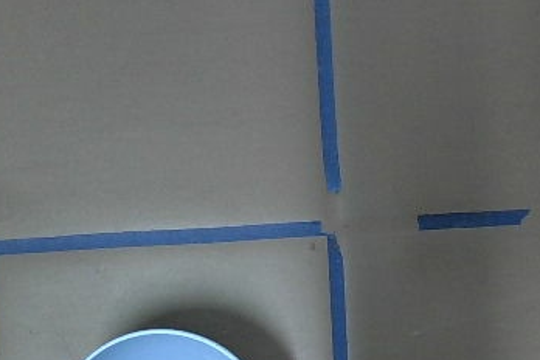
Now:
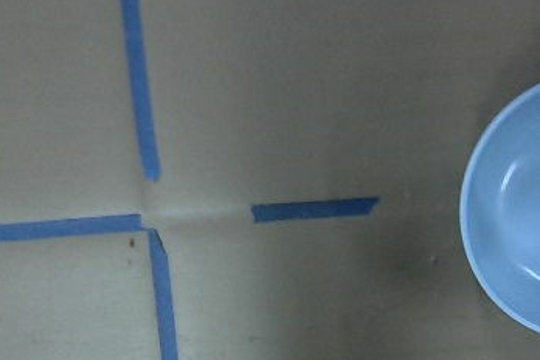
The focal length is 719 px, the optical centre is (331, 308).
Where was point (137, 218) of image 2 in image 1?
[318, 224]
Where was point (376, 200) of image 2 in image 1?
[526, 212]
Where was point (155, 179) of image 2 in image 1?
[336, 191]
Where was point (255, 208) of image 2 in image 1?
[420, 218]
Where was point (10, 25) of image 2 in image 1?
[220, 58]
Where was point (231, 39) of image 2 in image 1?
[408, 72]
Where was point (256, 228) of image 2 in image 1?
[421, 235]
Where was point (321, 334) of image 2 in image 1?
[473, 328]
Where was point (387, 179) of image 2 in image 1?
[536, 194]
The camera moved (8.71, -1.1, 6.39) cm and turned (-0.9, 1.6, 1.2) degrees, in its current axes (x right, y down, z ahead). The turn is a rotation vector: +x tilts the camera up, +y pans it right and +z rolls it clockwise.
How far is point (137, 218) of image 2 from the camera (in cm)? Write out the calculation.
Same point in image 1: (318, 224)
Lens distortion: small
Corrected for the turn = (318, 224) rotated by (0.9, -1.6, -1.2) degrees = (296, 213)
Shift in x = 296 - 137 = 159 px
Pixels from centre = 296 - 331 = -35 px
Depth = (focal length * move right - pixels from centre * move ahead) / shift = (719 * 8.71 - (-35) * 6.39) / 159 = (6262.49 - (-223.65)) / 159 = 6486.14 / 159 = 40.8 cm
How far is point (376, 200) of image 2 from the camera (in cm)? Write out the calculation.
Same point in image 1: (526, 212)
Lens distortion: small
Corrected for the turn = (526, 212) rotated by (0.9, -1.6, -1.2) degrees = (503, 197)
Shift in x = 503 - 376 = 127 px
Pixels from centre = 503 - 331 = 172 px
Depth = (focal length * move right - pixels from centre * move ahead) / shift = (719 * 8.71 - 172 * 6.39) / 127 = (6262.49 - 1099.08) / 127 = 5163.41 / 127 = 40.7 cm
